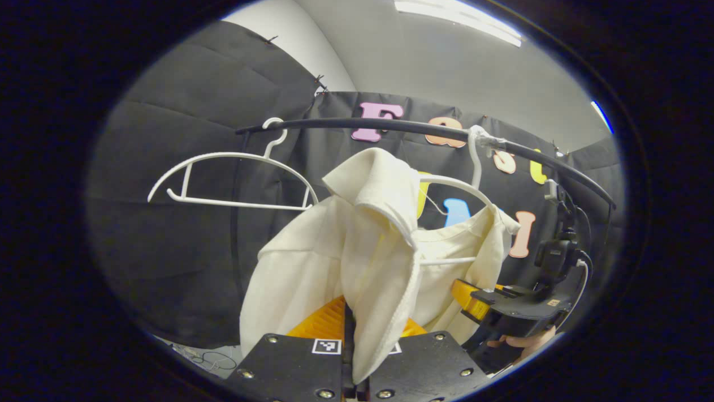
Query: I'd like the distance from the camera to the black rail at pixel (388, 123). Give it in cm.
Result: 23.8cm
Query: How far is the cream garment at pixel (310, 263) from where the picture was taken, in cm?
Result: 13.3cm
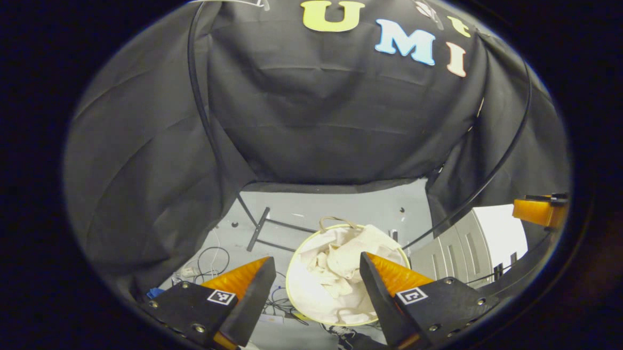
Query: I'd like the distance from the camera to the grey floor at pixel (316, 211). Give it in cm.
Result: 111.4cm
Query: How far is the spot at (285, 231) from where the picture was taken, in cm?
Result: 102.7cm
